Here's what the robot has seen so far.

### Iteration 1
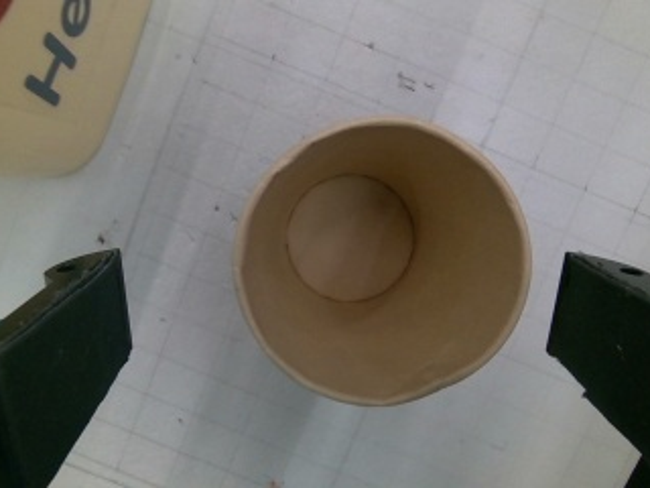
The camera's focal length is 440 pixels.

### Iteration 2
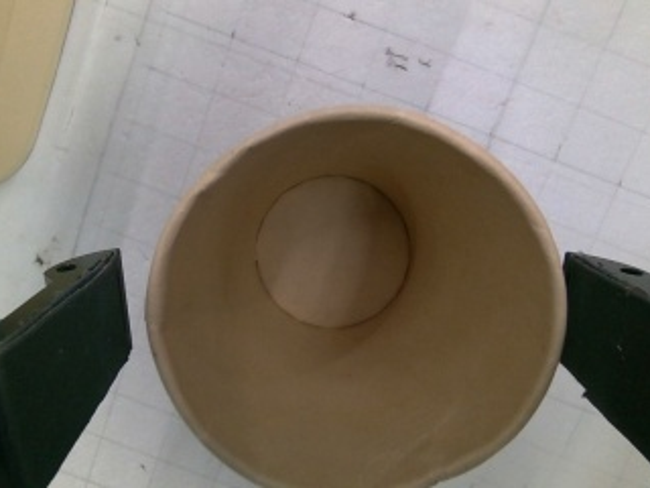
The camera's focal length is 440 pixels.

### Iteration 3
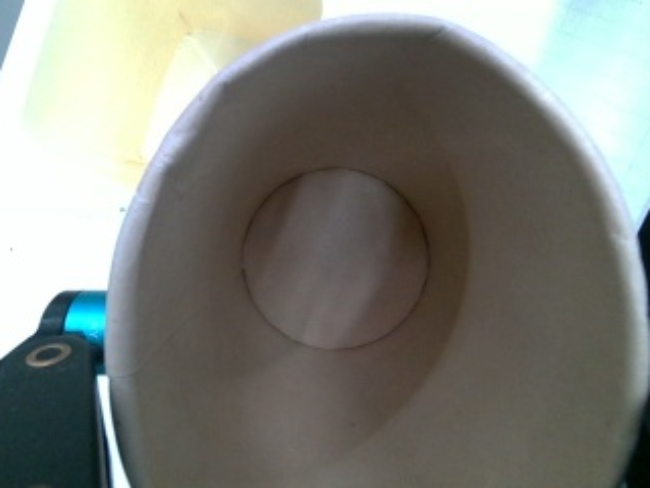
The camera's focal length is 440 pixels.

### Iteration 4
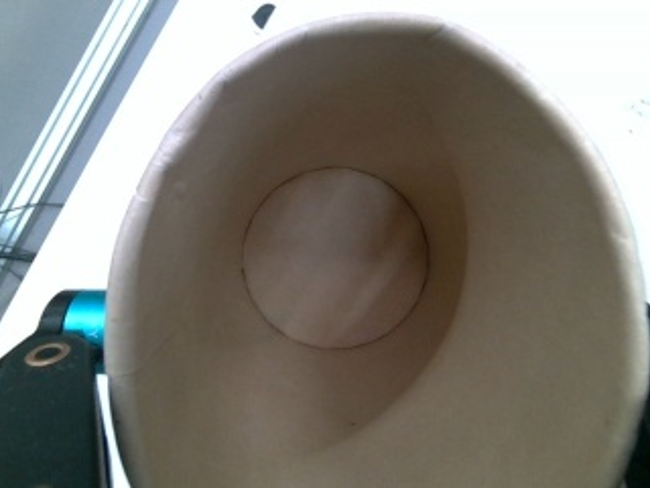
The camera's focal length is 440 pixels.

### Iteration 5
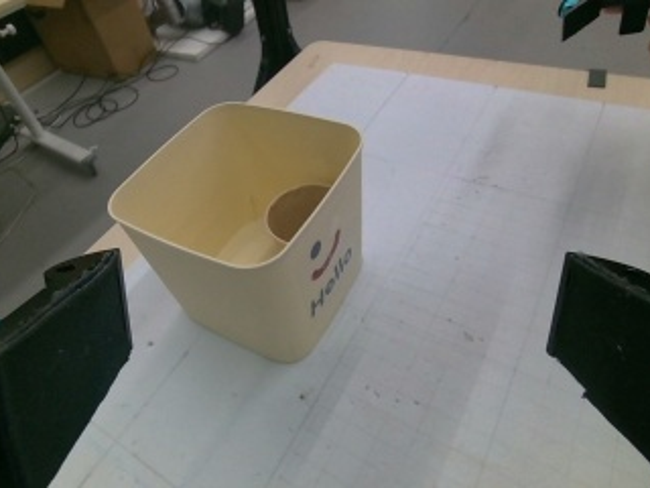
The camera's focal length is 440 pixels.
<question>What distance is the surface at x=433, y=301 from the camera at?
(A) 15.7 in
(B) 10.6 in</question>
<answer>(A) 15.7 in</answer>
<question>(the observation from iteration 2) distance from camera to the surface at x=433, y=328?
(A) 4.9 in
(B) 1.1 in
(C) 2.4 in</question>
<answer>(A) 4.9 in</answer>
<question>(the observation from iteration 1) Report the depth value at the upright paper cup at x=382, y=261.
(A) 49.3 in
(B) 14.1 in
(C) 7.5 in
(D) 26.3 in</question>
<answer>(C) 7.5 in</answer>
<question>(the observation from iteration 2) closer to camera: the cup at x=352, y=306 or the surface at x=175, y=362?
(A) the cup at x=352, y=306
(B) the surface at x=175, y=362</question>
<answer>(B) the surface at x=175, y=362</answer>
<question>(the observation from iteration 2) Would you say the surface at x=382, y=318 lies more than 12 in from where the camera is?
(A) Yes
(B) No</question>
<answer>(B) No</answer>
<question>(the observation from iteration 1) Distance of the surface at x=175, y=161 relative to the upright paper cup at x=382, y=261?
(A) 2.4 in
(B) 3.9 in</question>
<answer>(B) 3.9 in</answer>
